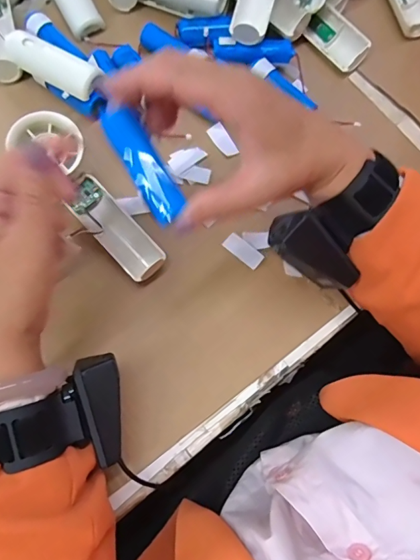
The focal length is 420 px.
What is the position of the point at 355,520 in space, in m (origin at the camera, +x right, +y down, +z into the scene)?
(0.084, 0.139, 0.237)

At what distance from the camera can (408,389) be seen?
27.2cm

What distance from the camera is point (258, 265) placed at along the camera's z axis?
361mm

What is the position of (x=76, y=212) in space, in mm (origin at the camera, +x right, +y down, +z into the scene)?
(-110, -55, 345)

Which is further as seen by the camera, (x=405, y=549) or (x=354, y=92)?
(x=354, y=92)

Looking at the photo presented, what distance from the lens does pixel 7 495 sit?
0.729 feet

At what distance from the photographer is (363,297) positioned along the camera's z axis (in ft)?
1.077

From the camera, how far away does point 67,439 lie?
0.833ft

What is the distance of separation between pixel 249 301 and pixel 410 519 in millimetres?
186

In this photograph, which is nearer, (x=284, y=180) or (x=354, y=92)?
(x=284, y=180)

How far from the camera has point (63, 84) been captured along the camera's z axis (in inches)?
14.61

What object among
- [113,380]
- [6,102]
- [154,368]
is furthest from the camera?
[6,102]

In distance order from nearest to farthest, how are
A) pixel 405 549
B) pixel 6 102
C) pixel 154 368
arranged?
pixel 405 549 → pixel 154 368 → pixel 6 102

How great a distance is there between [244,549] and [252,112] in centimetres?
25.5

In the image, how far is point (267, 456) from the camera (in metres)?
0.348

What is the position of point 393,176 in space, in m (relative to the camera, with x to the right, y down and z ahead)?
(0.123, -0.069, 0.287)

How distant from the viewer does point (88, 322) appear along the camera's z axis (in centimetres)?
32.3

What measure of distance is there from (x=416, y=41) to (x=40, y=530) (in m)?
0.521

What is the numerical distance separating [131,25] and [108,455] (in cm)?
39.3

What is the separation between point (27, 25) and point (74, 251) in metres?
0.240

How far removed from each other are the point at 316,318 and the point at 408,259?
0.283 ft

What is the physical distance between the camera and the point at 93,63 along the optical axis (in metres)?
0.379
